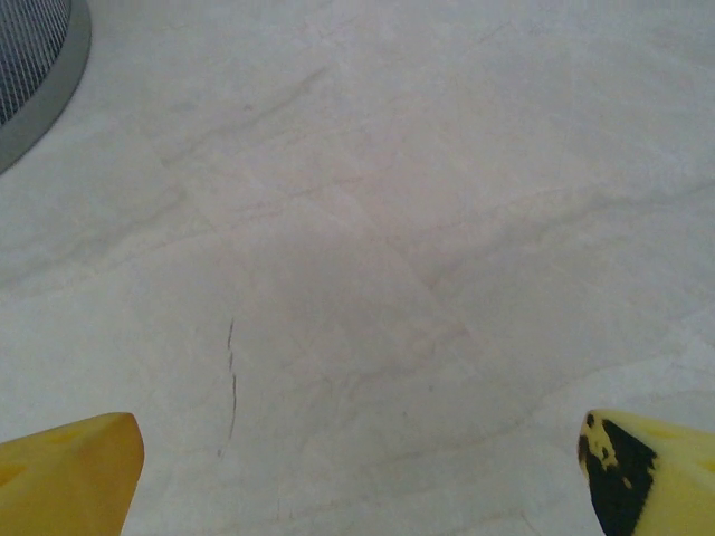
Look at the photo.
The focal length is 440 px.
the spot at pixel (x=492, y=25) distance from viewpoint (m): 0.23
spatial distance the spot at pixel (x=669, y=117) to the spot at pixel (x=400, y=200) (m): 0.13
the spot at pixel (x=608, y=57) distance from viewpoint (m): 0.22
